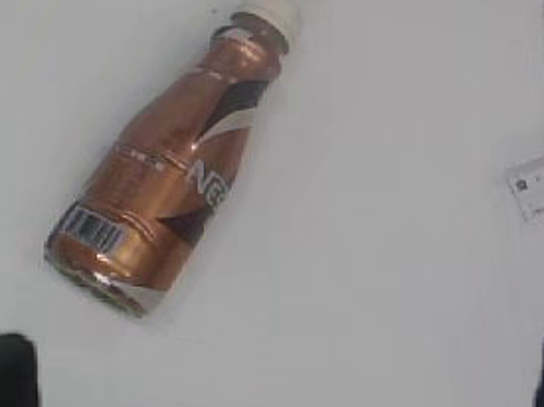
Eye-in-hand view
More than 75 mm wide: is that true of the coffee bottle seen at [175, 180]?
Nope.
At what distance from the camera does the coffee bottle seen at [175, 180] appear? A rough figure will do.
42 cm.
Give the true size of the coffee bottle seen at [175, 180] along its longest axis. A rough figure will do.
16 cm.
